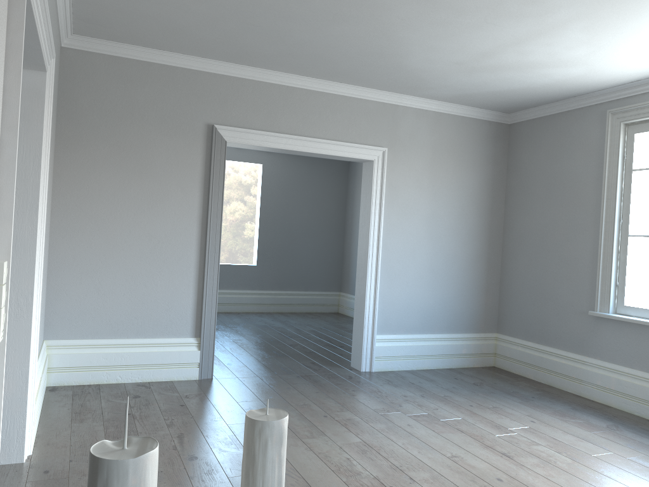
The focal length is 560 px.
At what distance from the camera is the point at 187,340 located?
4.82 m

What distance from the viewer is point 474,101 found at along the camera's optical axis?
18.5ft

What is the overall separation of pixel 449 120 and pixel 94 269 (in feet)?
12.2

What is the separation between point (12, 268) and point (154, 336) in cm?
193

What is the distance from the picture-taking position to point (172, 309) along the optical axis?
478cm

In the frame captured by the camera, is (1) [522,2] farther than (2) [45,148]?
Yes

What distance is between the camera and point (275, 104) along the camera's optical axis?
509 centimetres

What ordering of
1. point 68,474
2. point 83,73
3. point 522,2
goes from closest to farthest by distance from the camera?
point 68,474, point 522,2, point 83,73

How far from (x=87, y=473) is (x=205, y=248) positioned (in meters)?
2.29

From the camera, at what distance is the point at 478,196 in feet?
19.8

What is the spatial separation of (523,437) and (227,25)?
3.52 meters

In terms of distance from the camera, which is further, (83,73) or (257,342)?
(257,342)

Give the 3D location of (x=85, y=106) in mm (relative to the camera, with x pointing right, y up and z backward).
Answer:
(-1902, 1057, -4467)

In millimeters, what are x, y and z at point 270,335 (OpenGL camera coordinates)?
(-695, -1221, -7204)

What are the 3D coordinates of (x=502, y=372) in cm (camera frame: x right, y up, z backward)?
(184, -138, -583)

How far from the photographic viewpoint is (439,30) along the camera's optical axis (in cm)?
382

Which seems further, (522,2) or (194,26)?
(194,26)

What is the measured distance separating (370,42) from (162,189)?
6.79ft

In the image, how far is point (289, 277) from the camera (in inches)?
373

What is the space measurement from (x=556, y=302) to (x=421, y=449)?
8.59 feet

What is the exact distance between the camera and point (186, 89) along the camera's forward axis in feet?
15.7

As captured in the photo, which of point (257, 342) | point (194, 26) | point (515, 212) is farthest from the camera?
point (257, 342)

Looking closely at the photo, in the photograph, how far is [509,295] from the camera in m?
6.03
